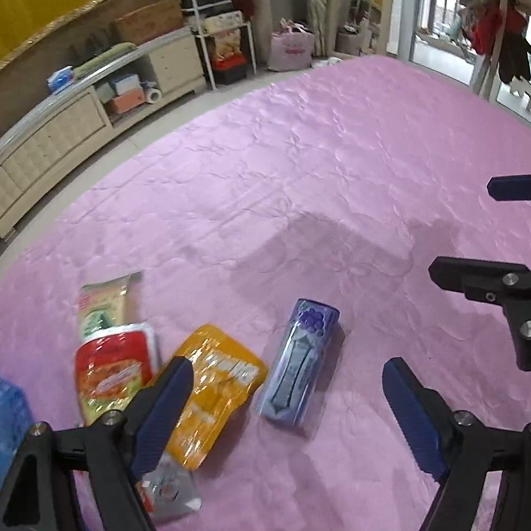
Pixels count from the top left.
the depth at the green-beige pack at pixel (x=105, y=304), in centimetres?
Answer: 19 centimetres
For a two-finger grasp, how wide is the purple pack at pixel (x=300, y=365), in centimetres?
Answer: 3 centimetres
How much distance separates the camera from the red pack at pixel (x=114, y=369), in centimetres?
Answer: 16 centimetres
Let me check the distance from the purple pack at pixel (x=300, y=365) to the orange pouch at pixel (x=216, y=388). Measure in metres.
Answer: 0.05 metres
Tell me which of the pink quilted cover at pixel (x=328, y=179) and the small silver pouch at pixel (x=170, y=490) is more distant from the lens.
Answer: the pink quilted cover
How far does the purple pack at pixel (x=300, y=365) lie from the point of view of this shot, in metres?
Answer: 0.16 metres
